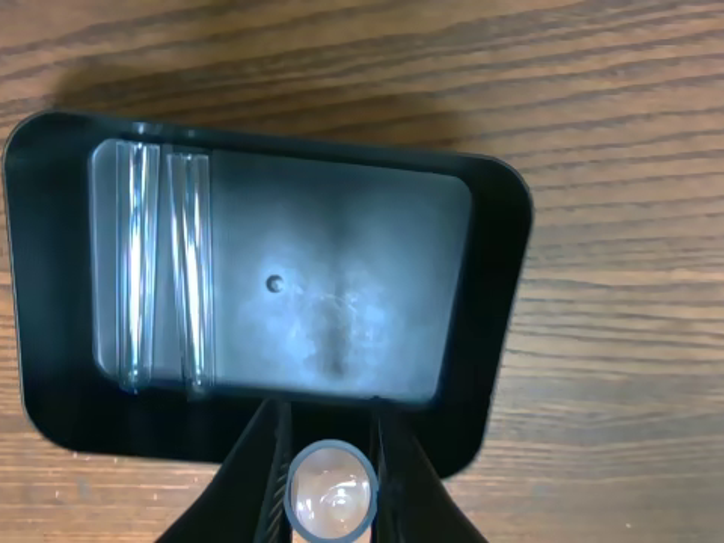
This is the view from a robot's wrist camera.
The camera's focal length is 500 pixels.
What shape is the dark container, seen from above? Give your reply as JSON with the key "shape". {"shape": "rectangle with rounded corners"}
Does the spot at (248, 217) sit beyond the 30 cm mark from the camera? no
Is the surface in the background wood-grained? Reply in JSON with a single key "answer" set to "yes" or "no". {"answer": "yes"}
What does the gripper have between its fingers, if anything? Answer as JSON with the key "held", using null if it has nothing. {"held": "a clear, round-ended object that looks like a tube seen end-on"}
